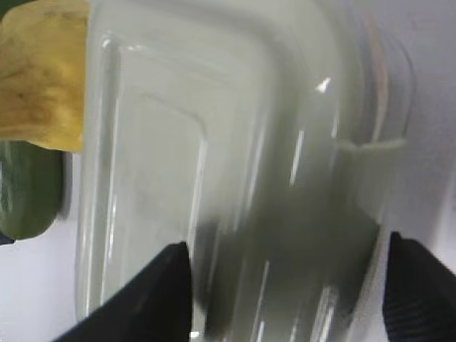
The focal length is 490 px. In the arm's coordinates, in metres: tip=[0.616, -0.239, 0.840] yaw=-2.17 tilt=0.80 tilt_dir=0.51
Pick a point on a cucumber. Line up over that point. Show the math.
Cucumber: pixel (23, 174)
Spot straight below the gripper: (288, 271)
Offset right in the image: about -0.223 m
Offset up in the image: about 0.007 m
Image right, in the arm's axes = (cos(yaw), sin(yaw)) = (cos(-2.17), sin(-2.17)) = (-0.564, -0.826)
Image up, in the arm's axes = (-sin(yaw), cos(yaw)) = (0.826, -0.564)
Move = offset right * image right + offset up * image up = -0.223 * (-0.564, -0.826) + 0.007 * (0.826, -0.564) = (0.132, 0.180) m
New position = tip + move = (0.616, -0.239) + (0.132, 0.180) = (0.748, -0.059) m
Length of the move = sqrt(0.132^2 + 0.180^2) = 0.223 m
Lined up before the move (within 0.02 m)? 0.223 >= 0.02, so no
